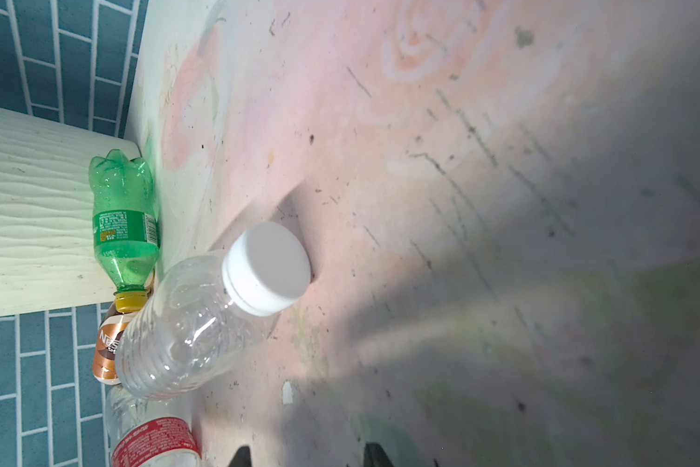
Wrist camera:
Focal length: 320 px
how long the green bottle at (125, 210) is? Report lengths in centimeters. approx. 16.3 centimetres
